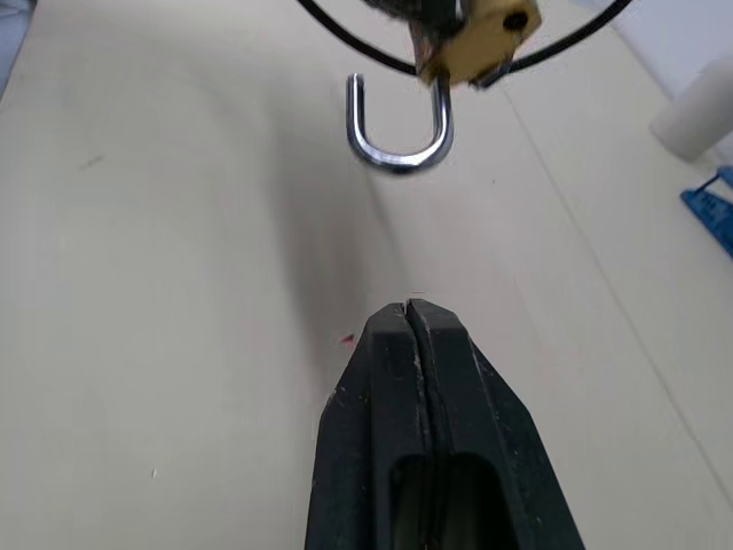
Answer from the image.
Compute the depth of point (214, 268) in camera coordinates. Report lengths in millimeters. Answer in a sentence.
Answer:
Point (214, 268) sits 209 mm from the camera.
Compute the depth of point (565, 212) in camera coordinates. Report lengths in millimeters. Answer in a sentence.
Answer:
Point (565, 212) sits 372 mm from the camera.
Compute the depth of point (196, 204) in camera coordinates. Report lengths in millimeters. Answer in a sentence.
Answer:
Point (196, 204) sits 224 mm from the camera.
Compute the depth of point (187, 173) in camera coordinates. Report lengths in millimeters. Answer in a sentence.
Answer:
Point (187, 173) sits 232 mm from the camera.
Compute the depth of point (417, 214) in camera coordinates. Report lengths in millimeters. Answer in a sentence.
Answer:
Point (417, 214) sits 288 mm from the camera.
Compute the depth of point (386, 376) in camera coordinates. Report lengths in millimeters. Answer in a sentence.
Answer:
Point (386, 376) sits 68 mm from the camera.
